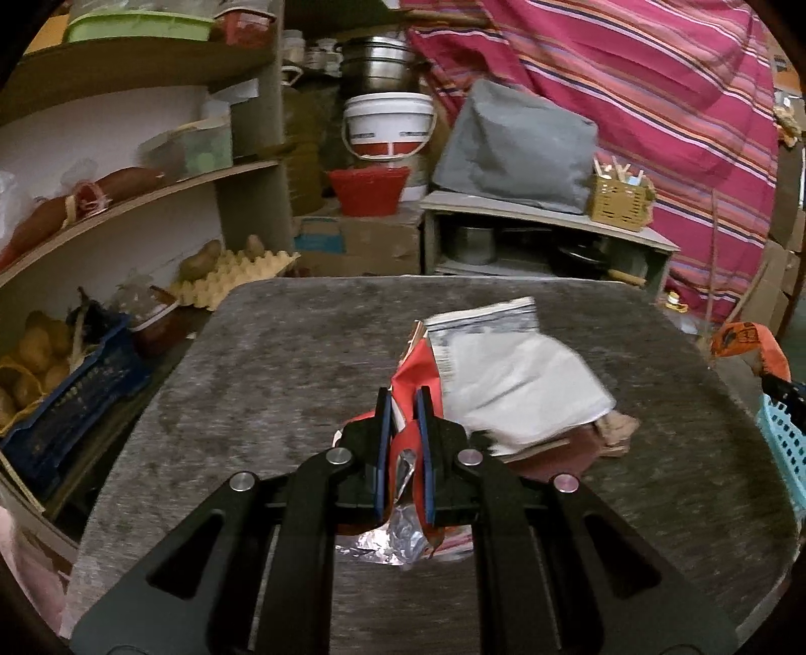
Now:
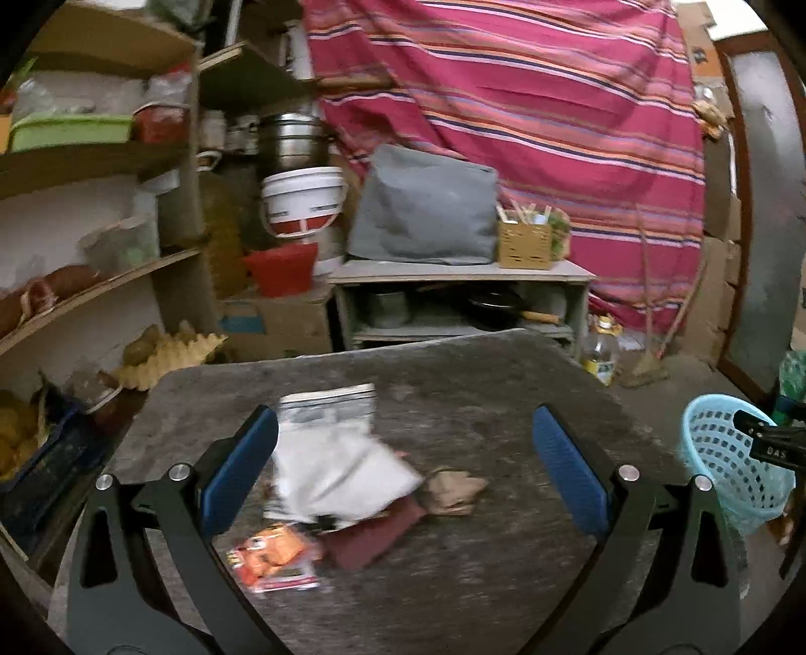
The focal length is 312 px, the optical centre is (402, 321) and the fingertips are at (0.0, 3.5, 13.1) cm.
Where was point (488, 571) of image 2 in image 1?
[642, 515]
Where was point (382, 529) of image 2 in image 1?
[562, 461]
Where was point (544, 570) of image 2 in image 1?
[682, 516]
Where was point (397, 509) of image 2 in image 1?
[578, 438]
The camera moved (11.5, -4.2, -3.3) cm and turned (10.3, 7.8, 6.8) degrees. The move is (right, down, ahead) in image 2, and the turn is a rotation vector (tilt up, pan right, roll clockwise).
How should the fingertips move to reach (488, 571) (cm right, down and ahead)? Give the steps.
Match in image 1: (642, 515)
Lens distortion: too large to triangulate
Estimated depth ≈ 17.9 cm
Right of the camera ≈ 6.7 cm
Down from the camera ≈ 19.7 cm
Offset = (right, down, depth) − fingertips = (6.7, 19.7, 17.9) − (0.0, 3.5, 13.1) = (6.7, 16.2, 4.8) cm
Between the fingers? no
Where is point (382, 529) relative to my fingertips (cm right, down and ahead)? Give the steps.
Match in image 1: (562, 461)
Lens distortion: too large to triangulate
Estimated depth ≈ 19.8 cm
Right of the camera ≈ -1.6 cm
Down from the camera ≈ 15.8 cm
Offset = (right, down, depth) − fingertips = (-1.6, 15.8, 19.8) − (0.0, 3.5, 13.1) = (-1.6, 12.3, 6.7) cm
Between the fingers? no
